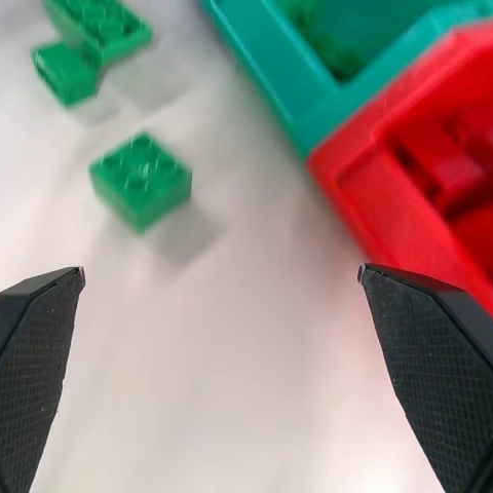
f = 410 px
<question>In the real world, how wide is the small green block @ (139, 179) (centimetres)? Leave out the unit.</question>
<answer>3.4</answer>
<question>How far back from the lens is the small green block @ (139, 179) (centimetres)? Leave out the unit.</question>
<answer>17.0</answer>
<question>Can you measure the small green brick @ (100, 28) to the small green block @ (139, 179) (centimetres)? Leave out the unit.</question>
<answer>9.3</answer>
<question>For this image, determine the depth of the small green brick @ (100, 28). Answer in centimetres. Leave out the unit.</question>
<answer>20.4</answer>
